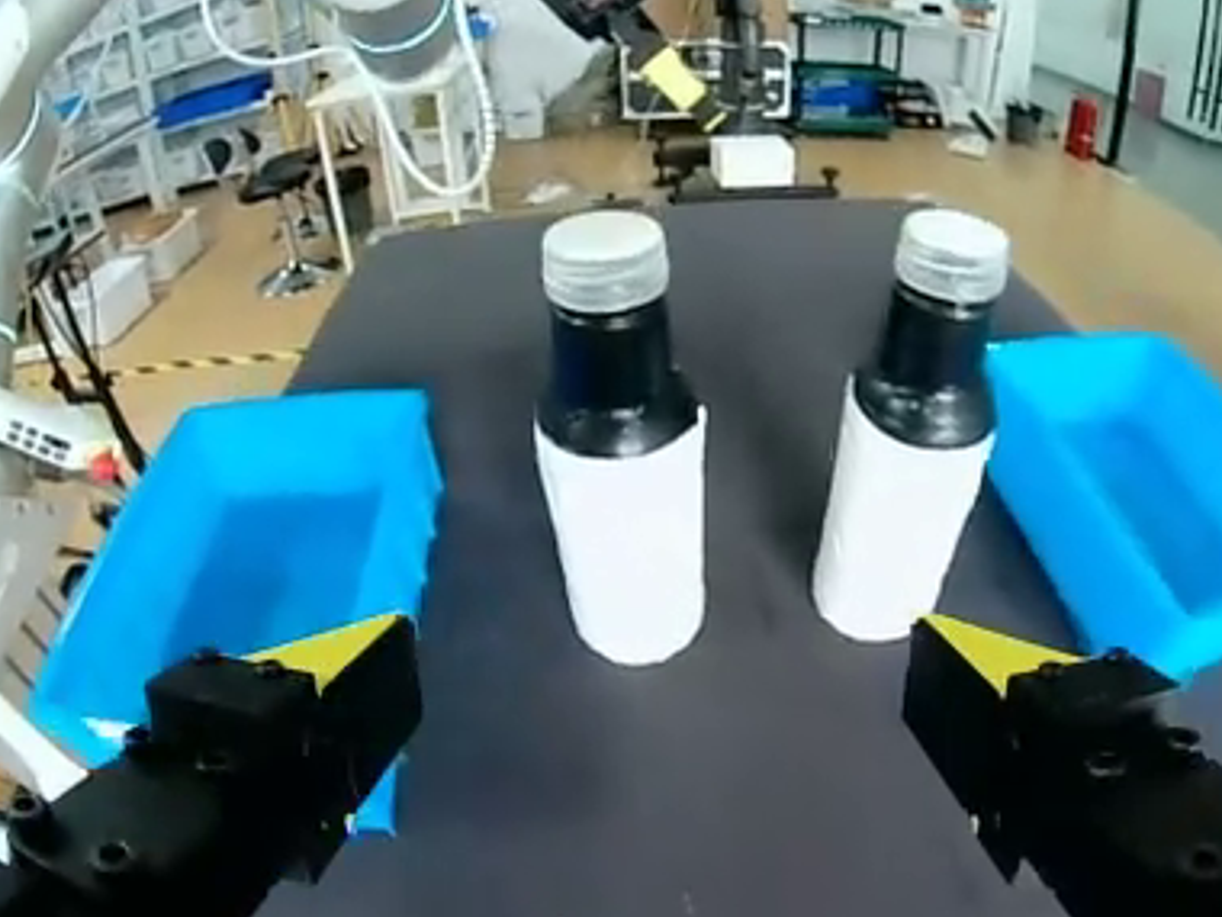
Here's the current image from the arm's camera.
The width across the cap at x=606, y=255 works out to 37 mm.
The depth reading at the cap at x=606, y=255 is 197 mm.
